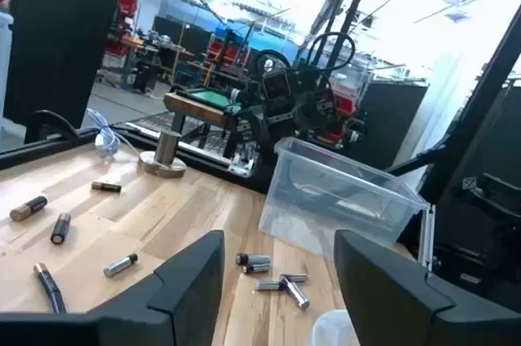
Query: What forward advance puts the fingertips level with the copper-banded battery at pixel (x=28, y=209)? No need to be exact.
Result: about 263 mm
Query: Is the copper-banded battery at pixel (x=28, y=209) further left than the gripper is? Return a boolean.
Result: true
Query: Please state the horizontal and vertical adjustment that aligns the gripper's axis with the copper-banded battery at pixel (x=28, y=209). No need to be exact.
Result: 279 mm to the left / 103 mm down
